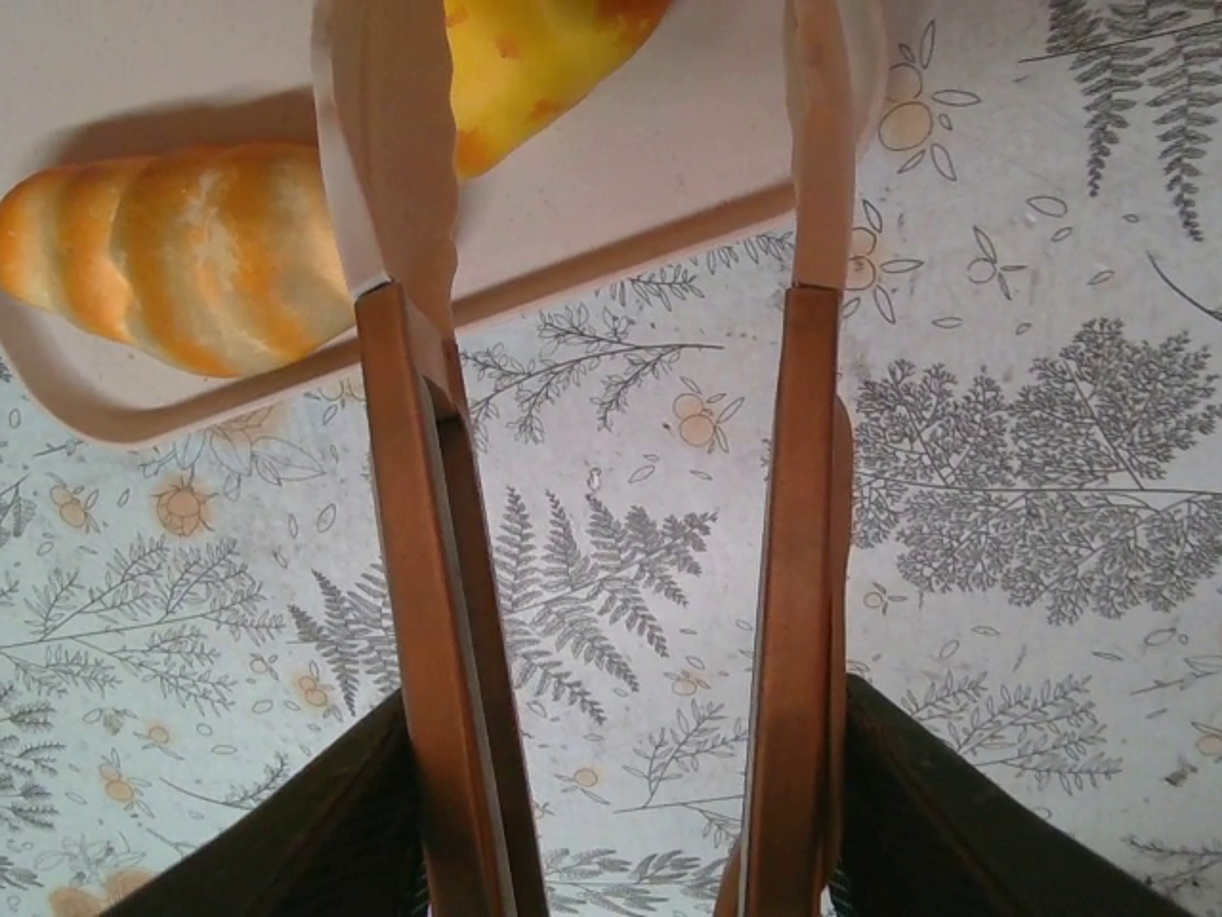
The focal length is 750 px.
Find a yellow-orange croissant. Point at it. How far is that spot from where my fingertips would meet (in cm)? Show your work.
Where the fingertips would meet: at (629, 714), depth ≈ 9.6 cm
Yellow-orange croissant: at (193, 256), depth ≈ 18.2 cm
Forward = object depth - fingertip depth = 18.2 - 9.6 = 8.6 cm
Right of the fingertips ≈ -10.6 cm
Down from the fingertips ≈ -8.4 cm
Straight-line distance = √(forward² + right² + down²) = √(8.6² + (-10.6)² + (-8.4)²) = 16.0 cm
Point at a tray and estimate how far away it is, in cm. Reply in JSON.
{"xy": [676, 148], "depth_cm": 19.0}
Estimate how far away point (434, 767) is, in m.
0.076
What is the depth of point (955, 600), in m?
0.225
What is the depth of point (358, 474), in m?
0.242
